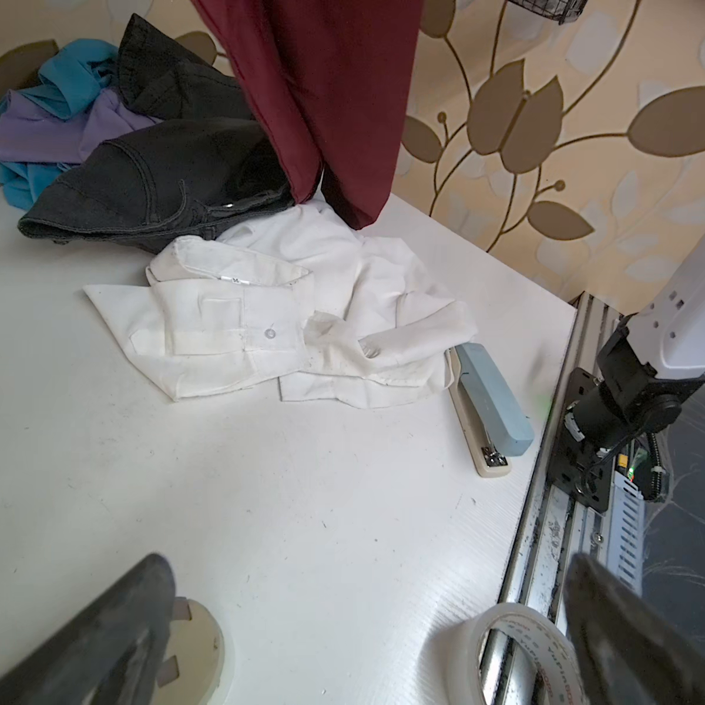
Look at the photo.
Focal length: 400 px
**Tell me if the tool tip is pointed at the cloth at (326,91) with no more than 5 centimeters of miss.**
No.

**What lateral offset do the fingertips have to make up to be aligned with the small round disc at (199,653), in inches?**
My estimate is 3.2 inches to the left.

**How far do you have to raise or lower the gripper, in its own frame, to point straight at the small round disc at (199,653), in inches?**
The gripper should go 4.5 inches down.

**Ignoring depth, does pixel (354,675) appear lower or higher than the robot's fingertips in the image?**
In the image, pixel (354,675) appears lower than the robot's fingertips.

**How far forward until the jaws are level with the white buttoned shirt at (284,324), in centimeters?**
35.5 centimeters ahead.

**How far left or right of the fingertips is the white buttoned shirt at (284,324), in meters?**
It comes to 0.094 meters to the left.

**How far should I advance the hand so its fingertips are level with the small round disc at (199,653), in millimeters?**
46 millimeters ahead.

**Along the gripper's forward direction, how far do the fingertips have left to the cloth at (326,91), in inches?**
15.2 inches or so.

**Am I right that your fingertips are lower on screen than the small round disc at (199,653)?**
No.

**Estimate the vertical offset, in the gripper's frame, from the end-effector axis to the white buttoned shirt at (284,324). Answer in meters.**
Move 0.090 meters down.

